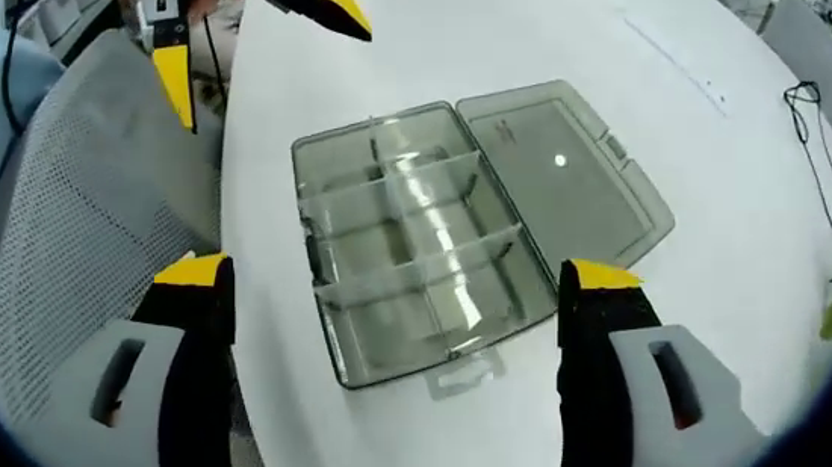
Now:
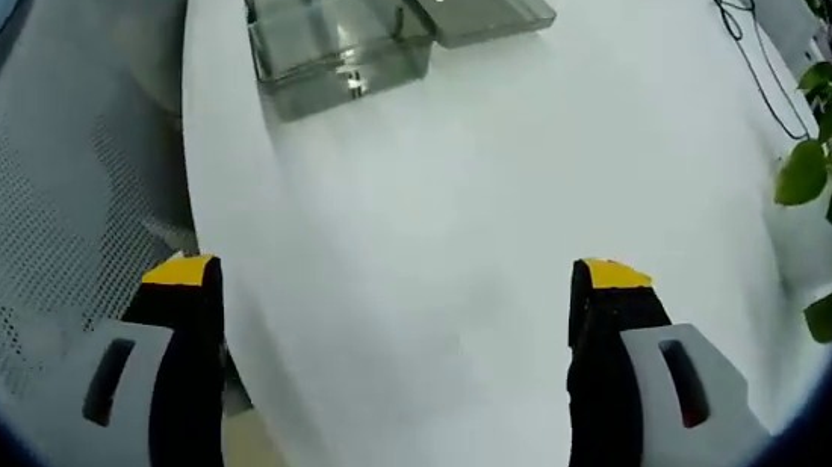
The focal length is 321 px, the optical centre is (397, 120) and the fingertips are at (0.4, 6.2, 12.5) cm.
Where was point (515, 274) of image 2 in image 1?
out of view
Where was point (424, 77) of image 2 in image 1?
[527, 326]
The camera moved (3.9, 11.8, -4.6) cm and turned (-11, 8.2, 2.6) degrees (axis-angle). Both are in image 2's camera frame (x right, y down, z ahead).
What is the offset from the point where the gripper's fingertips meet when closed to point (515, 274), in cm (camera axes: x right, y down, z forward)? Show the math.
Same point in image 1: out of view, so can't triangulate
Depth by eye ≈ 16.4 cm
Right of the camera ≈ 6.9 cm
Down from the camera ≈ 9.1 cm
Offset = (right, down, depth) - fingertips = (6.9, 9.1, 16.4) - (0.4, 6.2, 12.5) = (6.5, 2.9, 3.9) cm
Between the fingers? no
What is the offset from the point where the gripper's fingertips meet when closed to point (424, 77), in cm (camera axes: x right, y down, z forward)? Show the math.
Same point in image 1: (527, 326)
Lens distortion: too large to triangulate
Depth by eye ≈ 22.7 cm
Right of the camera = (x - centre x) · depth / focal length = (424 - 397) · 22.7 / 321 = 1.9 cm
Down from the camera = (y - centre y) · depth / focal length = (77 - 120) · 22.7 / 321 = -3.0 cm
Offset = (right, down, depth) - fingertips = (1.9, -3.0, 22.7) - (0.4, 6.2, 12.5) = (1.5, -9.2, 10.2) cm
Between the fingers? no
